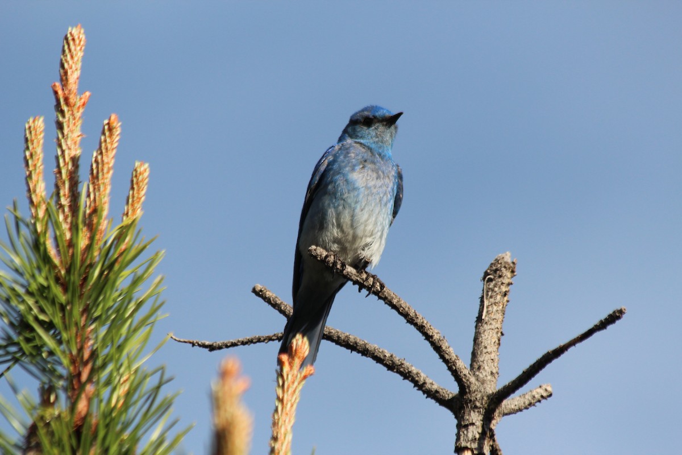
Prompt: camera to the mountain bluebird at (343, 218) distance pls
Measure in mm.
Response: The depth is 631 mm.

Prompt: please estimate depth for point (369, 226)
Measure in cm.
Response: Point (369, 226) sits about 63.4 cm away.

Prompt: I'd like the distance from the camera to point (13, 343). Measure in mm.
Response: Somewhere near 311 mm.

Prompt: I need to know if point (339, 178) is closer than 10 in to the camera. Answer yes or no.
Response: no

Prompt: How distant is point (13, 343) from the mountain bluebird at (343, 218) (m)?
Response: Roughly 0.340 m in a straight line.

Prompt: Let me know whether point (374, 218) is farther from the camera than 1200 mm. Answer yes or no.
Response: no

